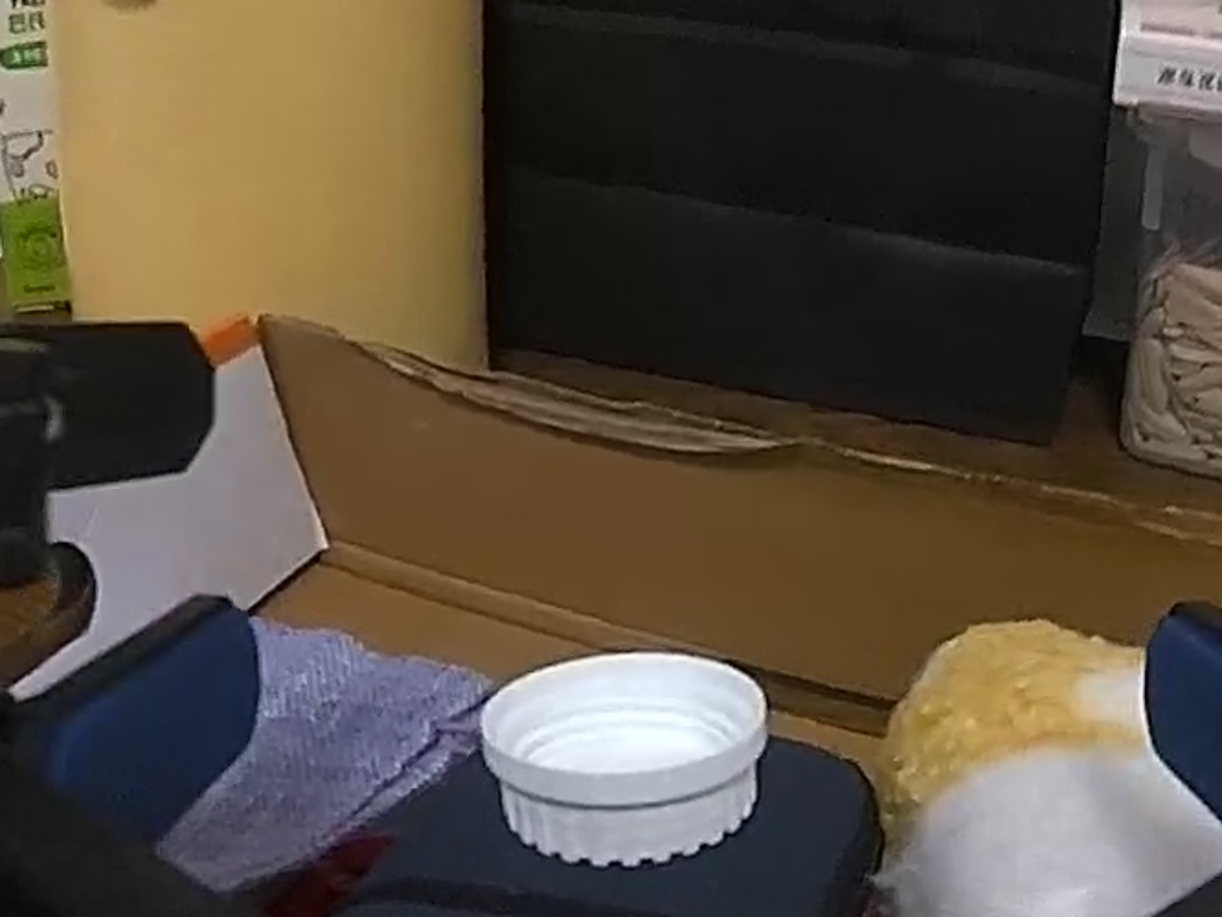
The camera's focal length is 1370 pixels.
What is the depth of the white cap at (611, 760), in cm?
19.6
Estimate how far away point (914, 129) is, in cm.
44.1
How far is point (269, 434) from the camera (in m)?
0.344
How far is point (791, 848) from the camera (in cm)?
18.6
